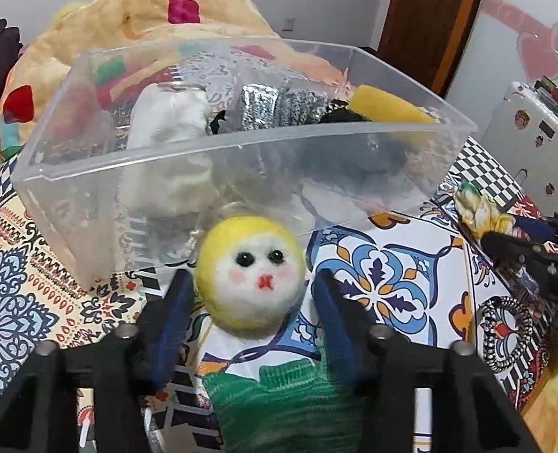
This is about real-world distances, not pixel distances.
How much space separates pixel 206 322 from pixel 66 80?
5.95 inches

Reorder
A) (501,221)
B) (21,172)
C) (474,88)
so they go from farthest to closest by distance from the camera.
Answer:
(474,88)
(501,221)
(21,172)

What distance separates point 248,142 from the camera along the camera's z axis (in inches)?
3.81

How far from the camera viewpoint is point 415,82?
19.4 cm

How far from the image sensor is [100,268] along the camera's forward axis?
0.388ft

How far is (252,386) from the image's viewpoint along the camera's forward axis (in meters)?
0.10

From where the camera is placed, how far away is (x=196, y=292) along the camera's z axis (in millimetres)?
129

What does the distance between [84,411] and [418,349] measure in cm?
13.1

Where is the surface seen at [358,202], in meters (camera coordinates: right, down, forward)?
(0.046, -0.013, 0.165)

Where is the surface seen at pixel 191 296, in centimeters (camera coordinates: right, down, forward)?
(-3.5, 2.9, 11.1)

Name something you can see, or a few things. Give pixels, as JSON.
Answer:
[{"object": "white suitcase", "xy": [535, 144]}, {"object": "clear plastic box", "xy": [234, 144]}]

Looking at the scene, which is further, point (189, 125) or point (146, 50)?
point (146, 50)

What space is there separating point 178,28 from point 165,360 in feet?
2.17

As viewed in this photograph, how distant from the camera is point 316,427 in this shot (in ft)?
0.29

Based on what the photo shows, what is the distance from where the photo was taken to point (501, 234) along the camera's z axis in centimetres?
16.0

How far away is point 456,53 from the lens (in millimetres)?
907

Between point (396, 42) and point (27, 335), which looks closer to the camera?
point (27, 335)

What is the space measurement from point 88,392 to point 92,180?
92 millimetres
